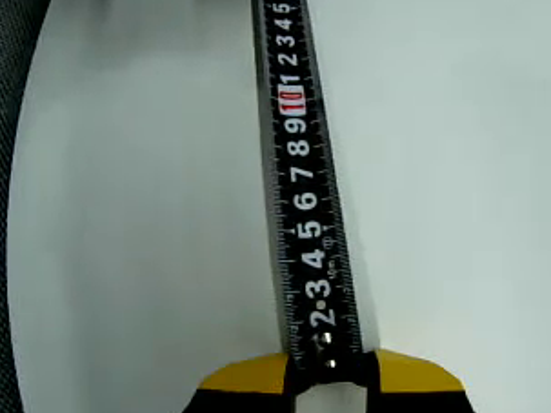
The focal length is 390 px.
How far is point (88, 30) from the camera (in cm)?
17.9
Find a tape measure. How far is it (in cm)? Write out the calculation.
Position in the image: (310, 242)
Edge pixels: (268, 180), (333, 170)
Apparent span = sqrt((333 - 268)**2 + (180 - 170)**2) = 66 px
True span ~ 2.1 cm
Depth = focal length * true span / apparent span = 390 * 2.1 / 66 = 12.4 cm
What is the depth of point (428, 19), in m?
0.170
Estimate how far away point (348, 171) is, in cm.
14.8
